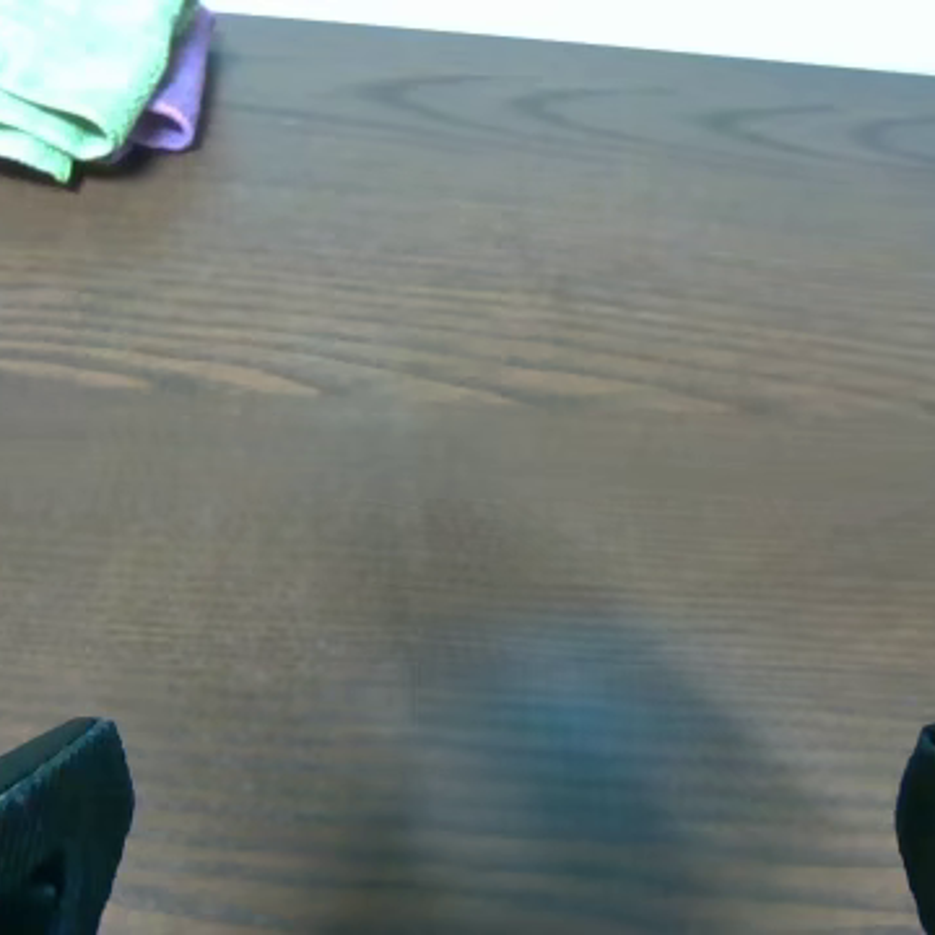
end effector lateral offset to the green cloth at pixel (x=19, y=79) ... 208 millimetres to the left
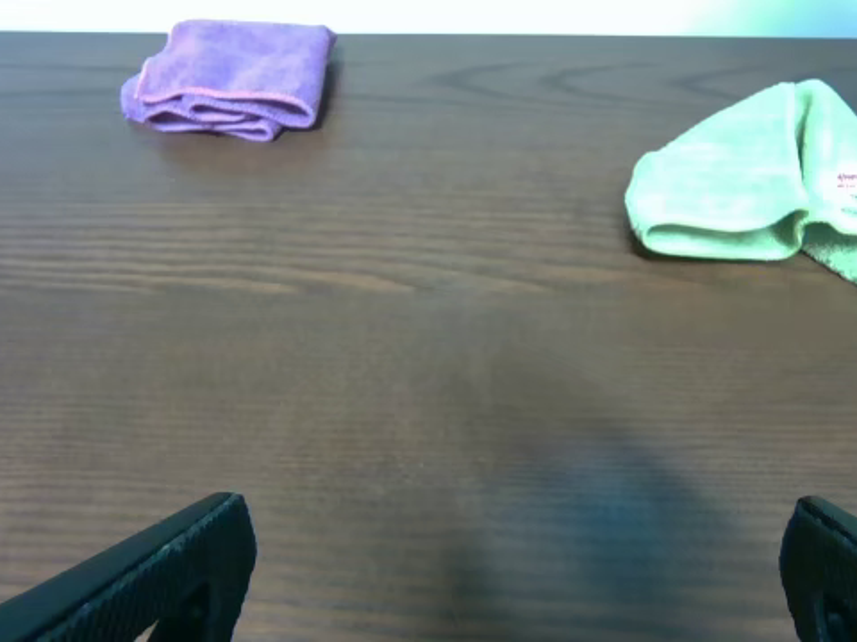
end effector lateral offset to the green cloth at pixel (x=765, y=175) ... 133 millimetres to the right
